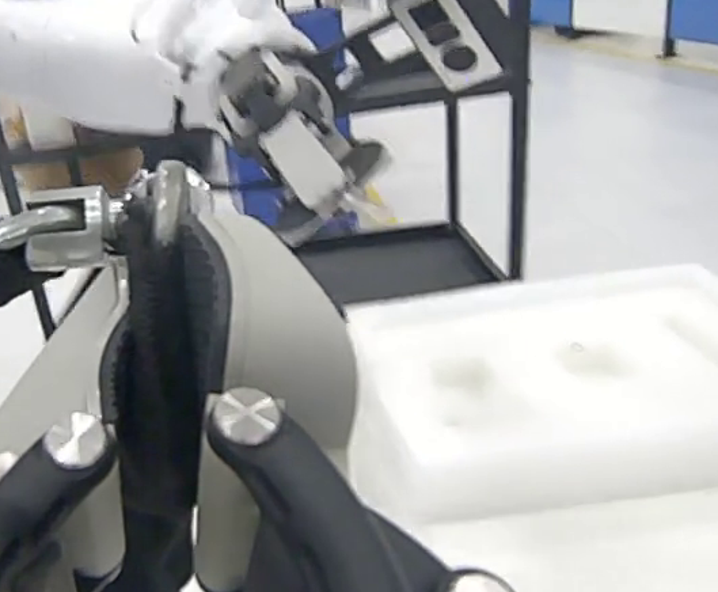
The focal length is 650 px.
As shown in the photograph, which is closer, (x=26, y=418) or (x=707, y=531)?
(x=26, y=418)

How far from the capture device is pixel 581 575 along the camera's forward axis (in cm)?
39.5

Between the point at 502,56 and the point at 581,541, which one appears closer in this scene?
the point at 502,56

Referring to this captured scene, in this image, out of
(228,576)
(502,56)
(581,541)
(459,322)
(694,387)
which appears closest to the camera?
(228,576)

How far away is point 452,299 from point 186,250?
46.2 cm

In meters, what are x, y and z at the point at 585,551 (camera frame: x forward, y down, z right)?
(0.410, 0.145, 0.123)

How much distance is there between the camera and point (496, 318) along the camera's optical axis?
0.550 metres

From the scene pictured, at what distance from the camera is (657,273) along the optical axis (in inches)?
23.29

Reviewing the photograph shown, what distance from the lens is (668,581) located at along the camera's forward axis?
393 mm

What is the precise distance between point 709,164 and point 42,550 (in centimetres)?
303.0

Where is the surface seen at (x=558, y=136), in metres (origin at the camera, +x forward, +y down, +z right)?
(3.182, -0.705, 0.859)

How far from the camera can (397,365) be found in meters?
0.502

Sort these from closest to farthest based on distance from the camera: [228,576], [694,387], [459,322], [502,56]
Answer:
[228,576] → [502,56] → [694,387] → [459,322]

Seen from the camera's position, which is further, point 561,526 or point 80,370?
point 561,526

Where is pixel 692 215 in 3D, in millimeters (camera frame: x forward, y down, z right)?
(2357, -253, 1033)

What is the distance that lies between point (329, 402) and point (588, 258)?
2089 mm

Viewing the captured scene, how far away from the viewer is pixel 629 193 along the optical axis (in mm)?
2539

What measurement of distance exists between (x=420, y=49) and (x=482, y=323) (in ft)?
0.845

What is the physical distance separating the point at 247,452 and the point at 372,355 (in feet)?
1.420

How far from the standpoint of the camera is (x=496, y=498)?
0.426m

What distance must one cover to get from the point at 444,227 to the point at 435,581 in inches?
47.11

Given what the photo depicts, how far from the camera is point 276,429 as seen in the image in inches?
3.30

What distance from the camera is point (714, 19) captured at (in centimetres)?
366.4
